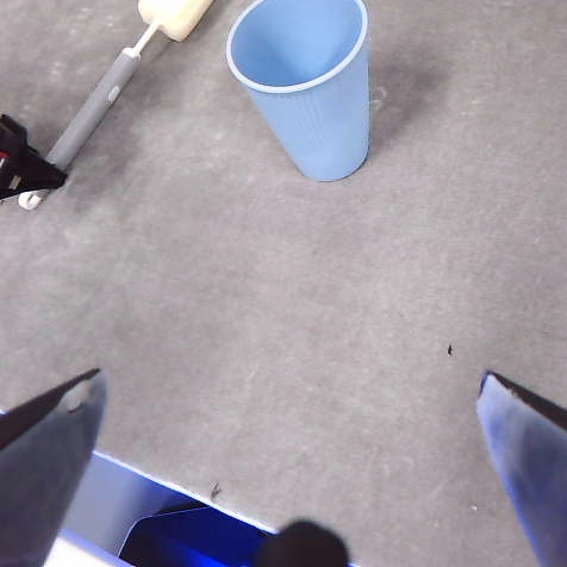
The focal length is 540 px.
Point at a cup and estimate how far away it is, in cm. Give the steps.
Location: (298, 48)
Edge pixels: (245, 88), (367, 88)
Apparent size = 367 - 245 = 122 px
True size ≈ 7.3 cm
Distance from the camera = focal length · true size / apparent size = 540 · 7.3 / 122 = 32.3 cm
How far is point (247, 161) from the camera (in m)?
0.415
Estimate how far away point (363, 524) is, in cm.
29.3
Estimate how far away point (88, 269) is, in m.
0.410
